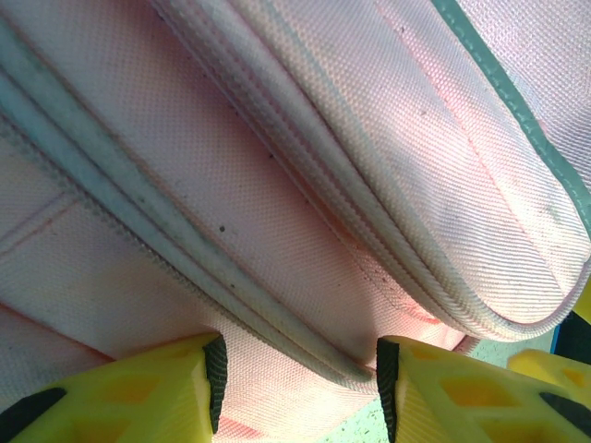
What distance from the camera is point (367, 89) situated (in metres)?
0.069

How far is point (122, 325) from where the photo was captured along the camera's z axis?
8.0 centimetres

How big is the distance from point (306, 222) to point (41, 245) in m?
0.054

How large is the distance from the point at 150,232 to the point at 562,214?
0.347 feet

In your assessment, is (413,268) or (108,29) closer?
(108,29)

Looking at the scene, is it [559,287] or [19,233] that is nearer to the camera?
[19,233]

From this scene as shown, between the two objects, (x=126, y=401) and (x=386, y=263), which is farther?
(x=386, y=263)

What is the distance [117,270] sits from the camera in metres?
0.075

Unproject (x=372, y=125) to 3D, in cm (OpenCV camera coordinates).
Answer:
(1.5, -1.9, 7.0)

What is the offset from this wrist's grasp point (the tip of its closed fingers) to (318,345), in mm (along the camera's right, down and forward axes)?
(5, -2, -1)

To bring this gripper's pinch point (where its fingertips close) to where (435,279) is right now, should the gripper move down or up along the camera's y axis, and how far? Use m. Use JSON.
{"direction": "up", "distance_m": 0.021}

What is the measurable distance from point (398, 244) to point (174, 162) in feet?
0.162

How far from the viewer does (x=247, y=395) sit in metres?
0.099

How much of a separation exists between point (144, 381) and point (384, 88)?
7.4 centimetres

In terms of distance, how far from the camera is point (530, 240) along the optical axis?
0.093 metres

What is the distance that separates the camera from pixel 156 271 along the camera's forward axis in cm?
7.7

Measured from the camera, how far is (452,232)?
0.266 ft

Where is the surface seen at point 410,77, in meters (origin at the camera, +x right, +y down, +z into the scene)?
(0.024, -0.030, 0.074)

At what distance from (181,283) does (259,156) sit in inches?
1.30

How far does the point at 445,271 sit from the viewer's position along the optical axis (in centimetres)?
8.0

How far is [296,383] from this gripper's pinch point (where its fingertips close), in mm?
17

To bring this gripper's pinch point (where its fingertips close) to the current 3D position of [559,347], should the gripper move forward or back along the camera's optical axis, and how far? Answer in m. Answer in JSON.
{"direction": "forward", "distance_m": 0.552}

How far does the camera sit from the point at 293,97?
6.4 cm

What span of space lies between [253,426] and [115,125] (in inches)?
3.64

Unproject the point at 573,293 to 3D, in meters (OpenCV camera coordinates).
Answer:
(0.081, 0.021, 0.103)
